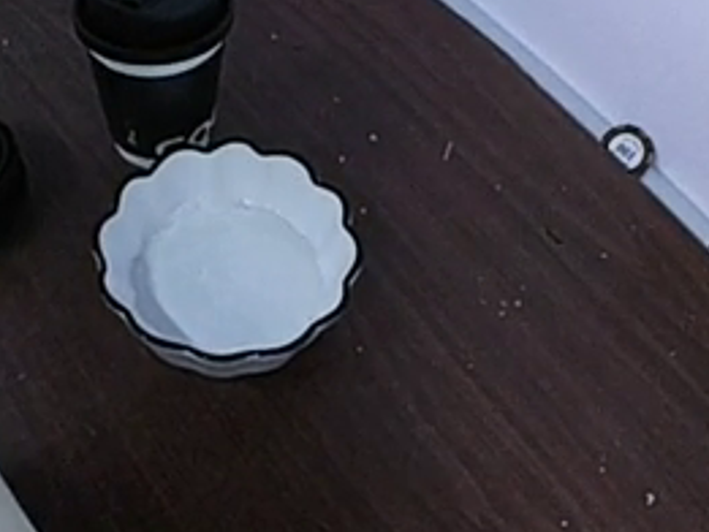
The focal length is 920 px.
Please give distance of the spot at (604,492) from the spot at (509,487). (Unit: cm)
approximately 5.5 cm
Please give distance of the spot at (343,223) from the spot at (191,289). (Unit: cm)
approximately 9.1 cm
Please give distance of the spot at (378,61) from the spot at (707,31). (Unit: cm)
approximately 22.5 cm
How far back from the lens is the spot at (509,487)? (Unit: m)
approximately 0.474 m
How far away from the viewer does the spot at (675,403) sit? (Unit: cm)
approximately 51.6 cm
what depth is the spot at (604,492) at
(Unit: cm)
approximately 47.9 cm
